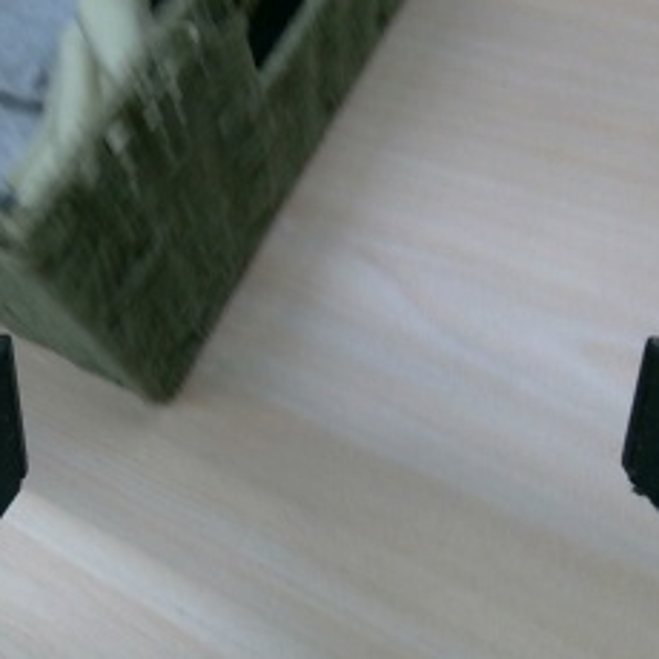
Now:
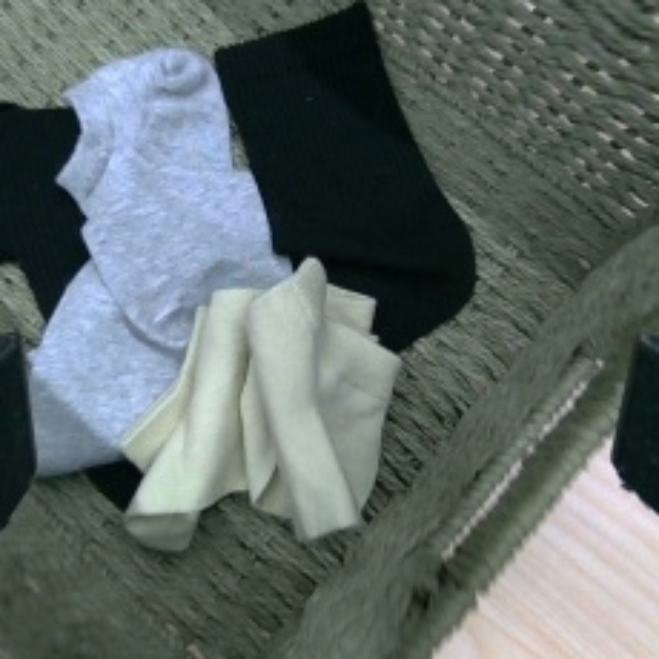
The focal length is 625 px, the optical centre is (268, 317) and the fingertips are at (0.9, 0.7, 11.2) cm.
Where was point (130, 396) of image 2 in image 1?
[11, 151]
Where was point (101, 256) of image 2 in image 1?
out of view
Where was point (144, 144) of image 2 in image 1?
out of view
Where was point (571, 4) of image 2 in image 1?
out of view
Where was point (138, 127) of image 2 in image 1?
out of view
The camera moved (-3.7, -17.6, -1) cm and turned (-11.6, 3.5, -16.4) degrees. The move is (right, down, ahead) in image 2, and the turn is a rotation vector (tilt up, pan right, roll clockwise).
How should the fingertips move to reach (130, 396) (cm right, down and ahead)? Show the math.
Match in image 1: (11, 151)
Lens distortion: small
Without the rotation = (11, 151) rotated by (11.6, -3.5, 16.4) degrees = (23, -82)
Disparity in y = -82 - 396 = -478 px
Pixels from centre = -82 - 317 = -399 px
Depth = (focal length · move down - pixels from centre · move ahead) / disparity = (625 · (-17.6) - (-399) · (-1)) / (-478) = (-11000 - 399) / (-478) = -11399 / (-478) = 23.8 cm
Right of the camera = (x - centre x) · depth / focal length = (130 - 268) · 23.8 / 625 = -5.3 cm
Down from the camera = (y - centre y) · depth / focal length = (396 - 317) · 23.8 / 625 = 3.0 cm
Offset = (right, down, depth) - fingertips = (-5.3, 3.0, 23.8) - (0.9, 0.7, 11.2) = (-6.2, 2.3, 12.6) cm
Is that point where the fingertips would close? no
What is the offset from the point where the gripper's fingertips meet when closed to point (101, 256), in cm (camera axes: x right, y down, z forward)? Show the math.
Match in image 1: out of view, so can't triangulate
Depth ≈ 23.9 cm
Right of the camera = (x - centre x) · depth / focal length = (101 - 268) · 23.9 / 625 = -6.4 cm
Down from the camera = (y - centre y) · depth / focal length = (256 - 317) · 23.9 / 625 = -2.3 cm
Offset = (right, down, depth) - fingertips = (-6.4, -2.3, 23.9) - (0.9, 0.7, 11.2) = (-7.3, -3.0, 12.7) cm
Is that point where the fingertips would close? no
